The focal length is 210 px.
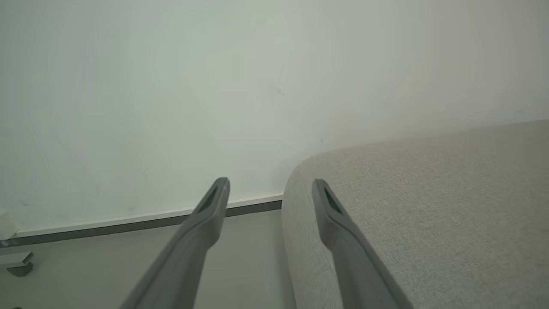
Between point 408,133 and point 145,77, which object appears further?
point 408,133

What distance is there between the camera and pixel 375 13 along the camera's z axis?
1.648 feet

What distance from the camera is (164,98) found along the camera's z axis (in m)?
0.554

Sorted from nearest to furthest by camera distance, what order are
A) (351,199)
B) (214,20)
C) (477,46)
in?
1. (351,199)
2. (214,20)
3. (477,46)

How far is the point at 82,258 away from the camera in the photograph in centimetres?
66.7

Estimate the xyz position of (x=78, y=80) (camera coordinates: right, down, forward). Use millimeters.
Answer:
(-497, -234, 506)

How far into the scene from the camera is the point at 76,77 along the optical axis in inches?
19.76

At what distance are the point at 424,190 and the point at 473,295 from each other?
13.6 centimetres

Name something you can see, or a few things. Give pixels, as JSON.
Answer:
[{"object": "small grey bracket", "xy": [17, 262]}]

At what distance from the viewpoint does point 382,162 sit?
34.4 centimetres

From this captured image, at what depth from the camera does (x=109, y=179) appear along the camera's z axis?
65.4cm

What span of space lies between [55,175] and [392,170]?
922mm

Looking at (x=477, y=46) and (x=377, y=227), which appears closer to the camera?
(x=377, y=227)

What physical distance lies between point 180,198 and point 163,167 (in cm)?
12.9

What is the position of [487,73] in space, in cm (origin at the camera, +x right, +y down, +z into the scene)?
(66.4, -30.6, 60.2)

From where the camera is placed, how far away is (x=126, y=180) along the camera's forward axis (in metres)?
0.663

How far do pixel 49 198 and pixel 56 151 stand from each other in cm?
19.7

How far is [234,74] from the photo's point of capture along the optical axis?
54.4 cm
